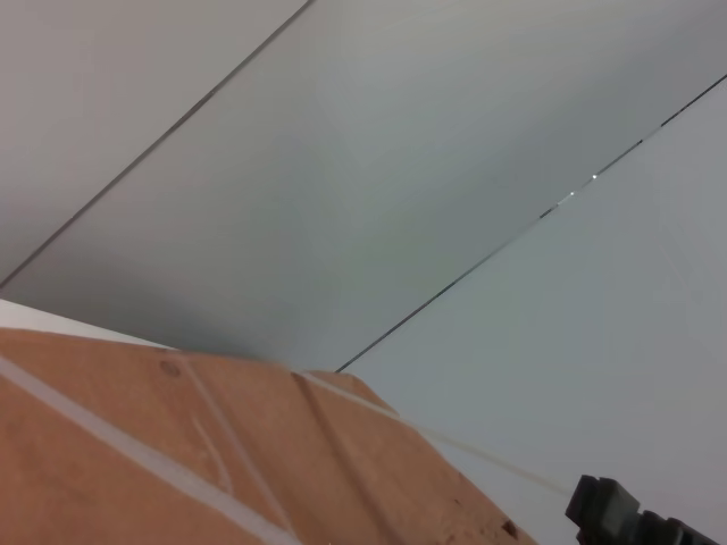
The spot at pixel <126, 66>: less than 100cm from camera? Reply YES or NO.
YES
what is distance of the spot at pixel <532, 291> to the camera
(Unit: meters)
The distance between the lens and the spot at pixel <532, 291> is 0.744m.
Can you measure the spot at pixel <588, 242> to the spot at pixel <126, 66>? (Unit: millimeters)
The distance from the spot at pixel <588, 242> to the spot at pixel <126, 66> is 480mm.
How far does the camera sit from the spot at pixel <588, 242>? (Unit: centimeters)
The distance from the camera to the spot at pixel <588, 242> is 73.0cm.
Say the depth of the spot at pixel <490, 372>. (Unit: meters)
The estimated depth of the spot at pixel <490, 372> from the camera is 0.745m.
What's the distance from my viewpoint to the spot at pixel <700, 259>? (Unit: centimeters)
The spot at pixel <700, 259> sits 68.5cm from the camera.
